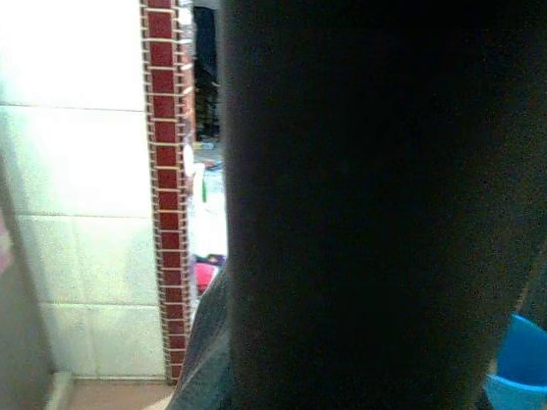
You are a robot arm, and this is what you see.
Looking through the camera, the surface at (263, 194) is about 6.3 cm away.
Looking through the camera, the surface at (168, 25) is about 73.8 cm away.
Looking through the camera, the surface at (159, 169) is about 85.0 cm away.
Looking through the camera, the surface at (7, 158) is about 84.0 cm away.
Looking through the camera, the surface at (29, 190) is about 87.2 cm away.
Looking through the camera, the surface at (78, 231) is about 91.8 cm away.
